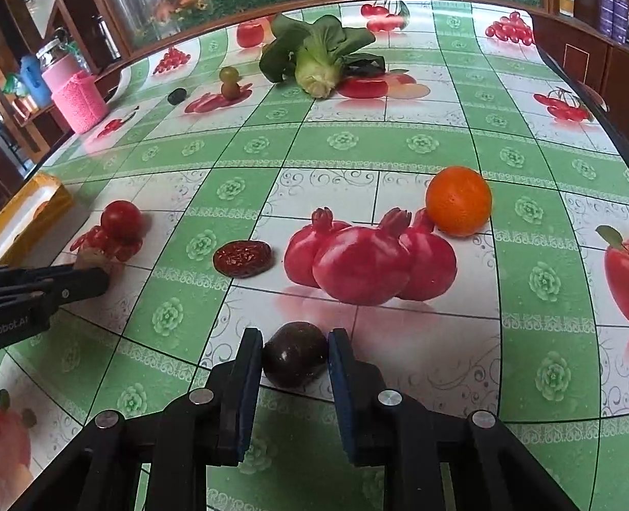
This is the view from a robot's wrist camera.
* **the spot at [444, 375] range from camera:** 114 mm
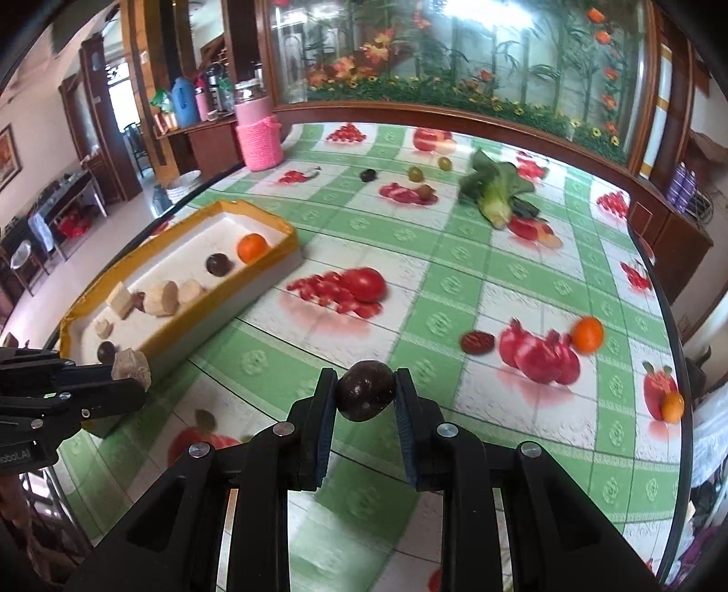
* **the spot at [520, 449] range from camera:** 64 mm
